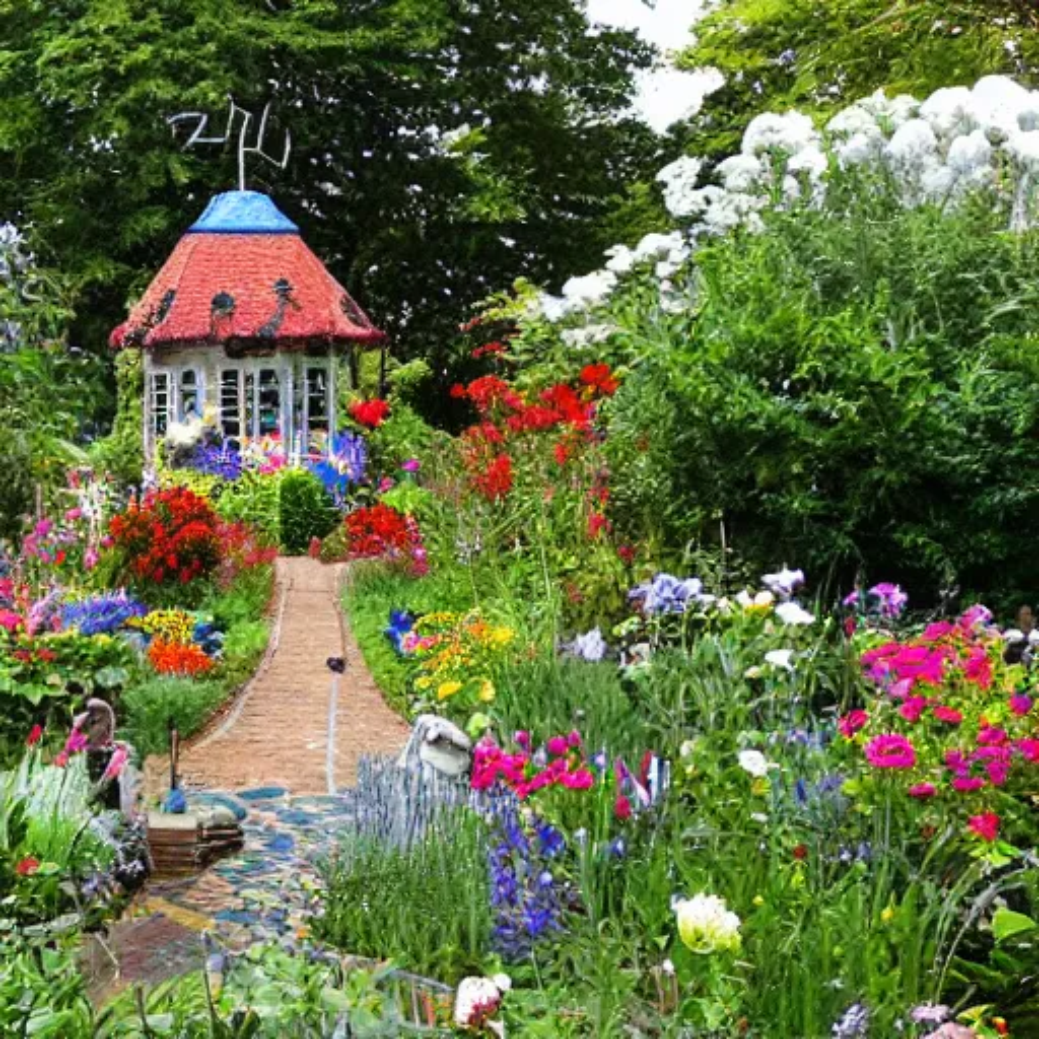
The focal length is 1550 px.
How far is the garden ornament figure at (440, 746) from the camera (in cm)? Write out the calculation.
Edges: (402, 747), (471, 765)
True size ≈ 24.7 cm
Size in the image = √((471 − 402)² + (765 − 747)²) = 71 px
Depth = focal length × true size ÷ size in the image = 1550 × 24.7 ÷ 71 = 539.2 cm
